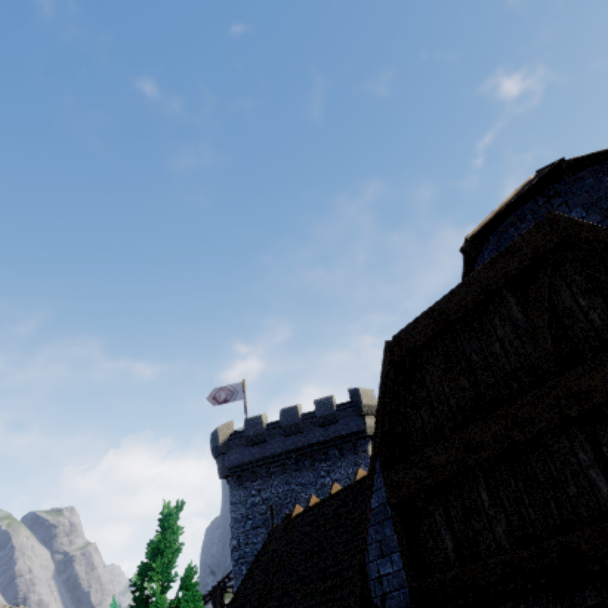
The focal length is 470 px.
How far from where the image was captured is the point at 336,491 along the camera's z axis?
14.7 meters

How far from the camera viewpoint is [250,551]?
104 feet

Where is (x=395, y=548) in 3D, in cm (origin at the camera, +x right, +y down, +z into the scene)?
(119, 301, 621)

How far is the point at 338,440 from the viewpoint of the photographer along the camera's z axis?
3304cm

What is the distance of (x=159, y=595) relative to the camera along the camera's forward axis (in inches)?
510

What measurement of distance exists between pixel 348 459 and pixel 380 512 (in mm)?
27196

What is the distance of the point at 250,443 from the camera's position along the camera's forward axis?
34.0 metres

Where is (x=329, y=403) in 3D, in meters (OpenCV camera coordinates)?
(1.94, 6.67, 33.77)

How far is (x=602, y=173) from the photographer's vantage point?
26.5ft

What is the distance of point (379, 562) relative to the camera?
6.42m

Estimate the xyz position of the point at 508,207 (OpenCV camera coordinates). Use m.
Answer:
(4.14, -1.95, 9.00)

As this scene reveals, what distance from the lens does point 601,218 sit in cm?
781

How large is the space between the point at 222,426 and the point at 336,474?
8659mm

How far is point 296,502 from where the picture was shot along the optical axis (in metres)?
32.2
